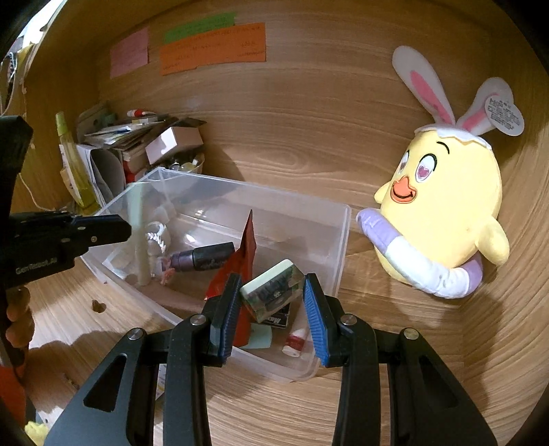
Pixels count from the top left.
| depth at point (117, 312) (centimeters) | 17.8 |
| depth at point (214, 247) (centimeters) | 21.6 |
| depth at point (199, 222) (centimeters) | 29.1 |
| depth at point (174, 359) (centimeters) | 5.5 |
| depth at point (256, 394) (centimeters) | 13.3 |
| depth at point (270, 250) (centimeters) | 25.4 |
